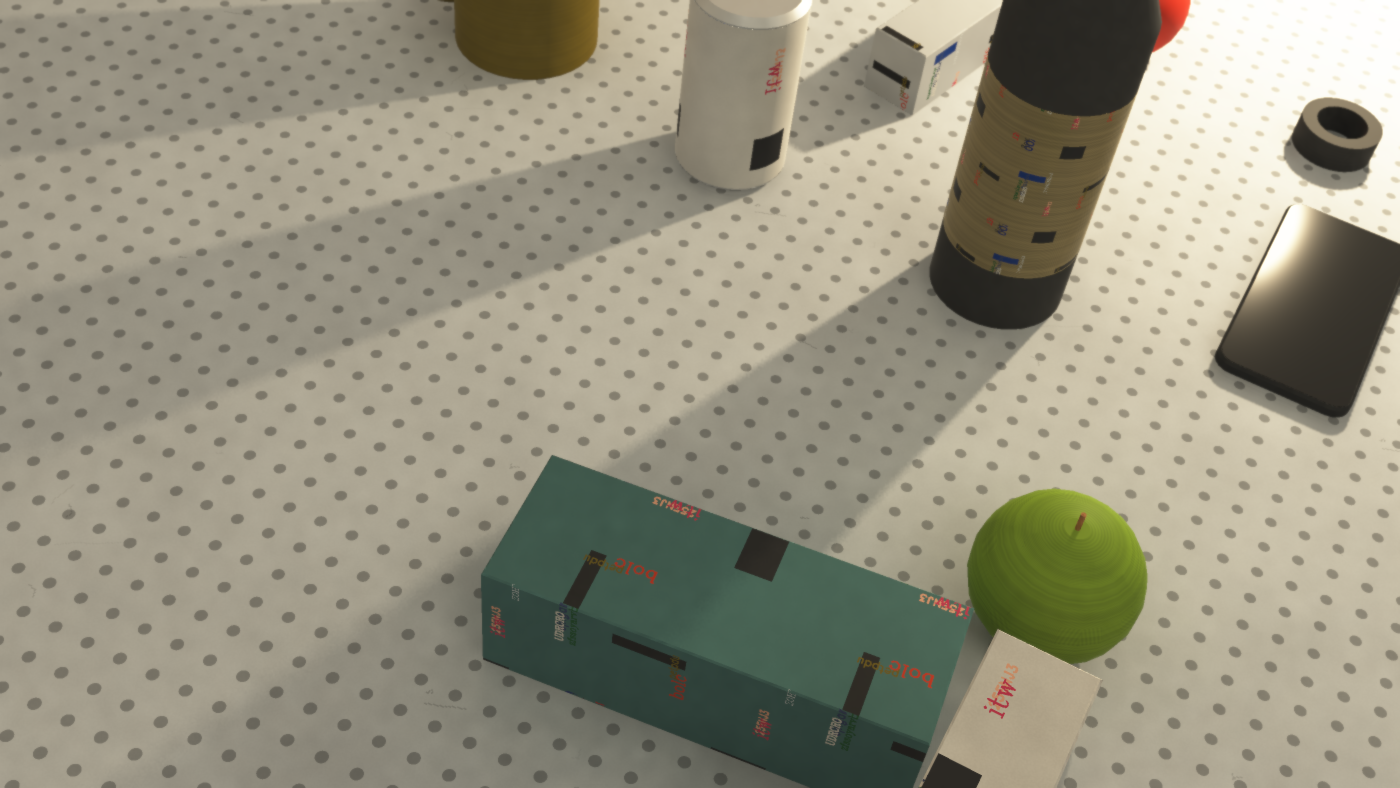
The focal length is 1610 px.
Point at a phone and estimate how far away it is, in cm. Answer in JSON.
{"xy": [1313, 311], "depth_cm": 90.8}
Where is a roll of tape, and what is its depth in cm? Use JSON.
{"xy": [1331, 145], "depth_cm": 99.4}
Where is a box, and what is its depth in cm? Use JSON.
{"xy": [720, 632], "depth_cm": 66.2}
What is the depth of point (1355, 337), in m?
0.90
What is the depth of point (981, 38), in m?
1.02
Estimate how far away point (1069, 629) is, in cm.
69.9
